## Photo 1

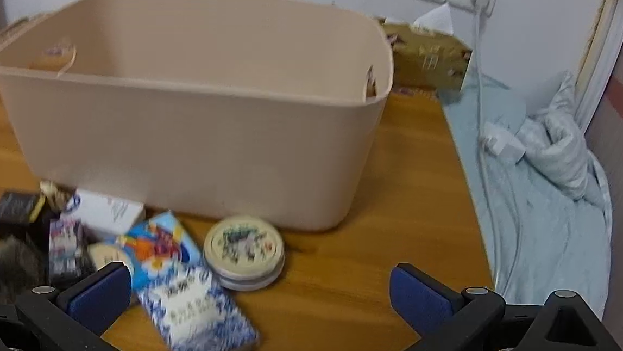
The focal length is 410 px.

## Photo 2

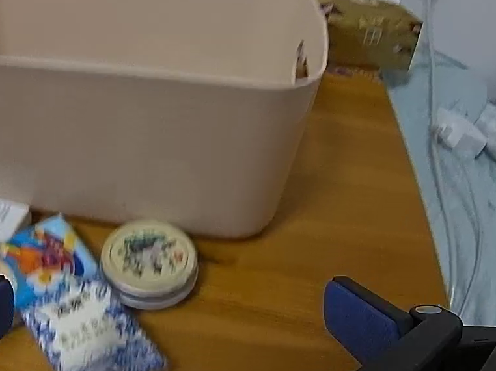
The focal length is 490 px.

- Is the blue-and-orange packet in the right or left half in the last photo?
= left
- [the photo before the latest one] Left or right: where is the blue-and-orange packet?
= left
